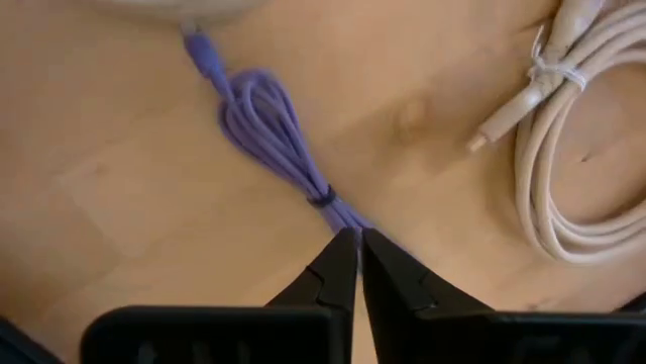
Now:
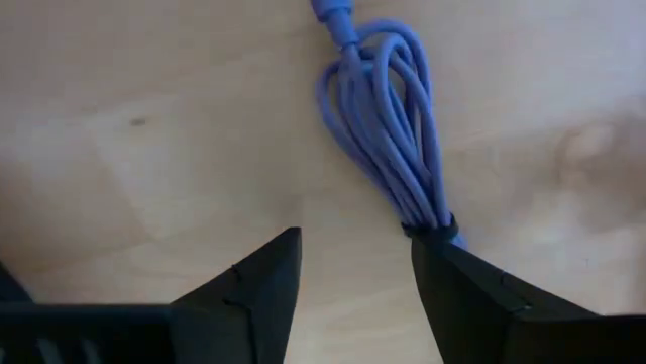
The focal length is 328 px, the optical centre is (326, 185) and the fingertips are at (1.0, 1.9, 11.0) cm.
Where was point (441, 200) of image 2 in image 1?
[316, 177]
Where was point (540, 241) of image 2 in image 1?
[402, 186]
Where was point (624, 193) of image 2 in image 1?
[444, 141]
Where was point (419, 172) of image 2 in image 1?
[295, 161]
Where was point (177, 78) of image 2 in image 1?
[123, 132]
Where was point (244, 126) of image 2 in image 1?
[178, 155]
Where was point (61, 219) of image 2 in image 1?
[51, 260]
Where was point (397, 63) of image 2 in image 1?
[261, 95]
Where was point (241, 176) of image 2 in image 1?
[184, 191]
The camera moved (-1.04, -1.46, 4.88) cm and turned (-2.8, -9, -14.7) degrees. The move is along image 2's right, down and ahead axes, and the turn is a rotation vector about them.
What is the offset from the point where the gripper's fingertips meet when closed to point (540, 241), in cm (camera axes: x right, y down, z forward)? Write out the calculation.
Same point in image 1: (402, 186)
Lens distortion: small
Corrected for the turn = (402, 186) rotated by (2.8, 9, 14.7) degrees = (457, 197)
Disparity in x = 457 - 540 = -83 px
Pixels from centre = 457 - 326 = 131 px
Depth = (focal length * move right - pixels from centre * move ahead) / disparity = (328 * (-1.04) - 131 * 4.88) / (-83) = (-341.12 - 639.28) / (-83) = -980.4 / (-83) = 11.8 cm
Right of the camera = (x - centre x) * depth / focal length = (540 - 326) * 11.8 / 328 = 7.7 cm
Down from the camera = (y - centre y) * depth / focal length = (241 - 185) * 11.8 / 328 = 2.0 cm
Offset = (right, down, depth) - fingertips = (7.7, 2.0, 11.8) - (1.0, 1.9, 11.0) = (6.7, 0.1, 0.8) cm
Would closing now pinch that exact spot? no
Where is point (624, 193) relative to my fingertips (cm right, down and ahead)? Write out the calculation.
Same point in image 1: (444, 141)
Lens distortion: small
Corrected for the turn = (444, 141) rotated by (2.8, 9, 14.7) degrees = (517, 162)
Disparity in x = 517 - 624 = -107 px
Pixels from centre = 517 - 326 = 191 px
Depth = (focal length * move right - pixels from centre * move ahead) / disparity = (328 * (-1.04) - 191 * 4.88) / (-107) = (-341.12 - 932.08) / (-107) = -1273.2 / (-107) = 11.9 cm
Right of the camera ~ 11.0 cm
Down from the camera ~ 0.3 cm
Offset = (right, down, depth) - fingertips = (11.0, 0.3, 11.9) - (1.0, 1.9, 11.0) = (10.0, -1.6, 0.9) cm
Would closing now pinch that exact spot? no
